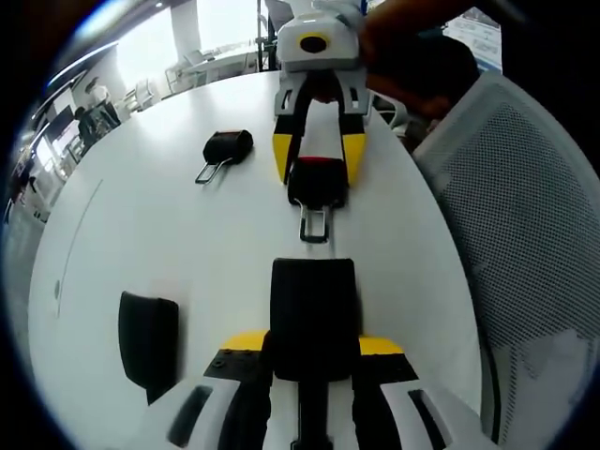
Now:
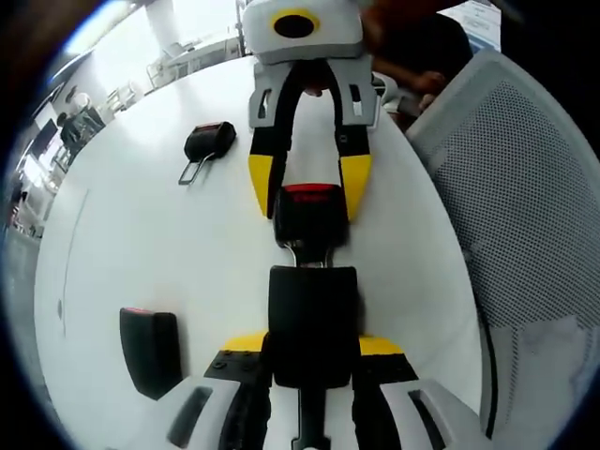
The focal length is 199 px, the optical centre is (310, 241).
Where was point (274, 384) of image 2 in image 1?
[274, 381]
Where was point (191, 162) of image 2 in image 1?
[209, 164]
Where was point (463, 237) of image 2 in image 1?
[464, 253]
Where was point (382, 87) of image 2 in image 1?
[392, 111]
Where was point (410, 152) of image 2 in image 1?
[415, 171]
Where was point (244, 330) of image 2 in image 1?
[244, 329]
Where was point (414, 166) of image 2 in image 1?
[419, 184]
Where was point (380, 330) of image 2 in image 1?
[380, 332]
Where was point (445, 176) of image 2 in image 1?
[450, 197]
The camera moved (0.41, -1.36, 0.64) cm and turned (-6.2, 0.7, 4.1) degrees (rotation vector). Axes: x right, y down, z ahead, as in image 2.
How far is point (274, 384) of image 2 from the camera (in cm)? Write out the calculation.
Same point in image 1: (274, 381)
Lens distortion: too large to triangulate
Depth by eye ≈ 10.6 cm
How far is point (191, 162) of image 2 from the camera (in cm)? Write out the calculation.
Same point in image 1: (209, 164)
Lens distortion: too large to triangulate
Depth by eye ≈ 17.7 cm
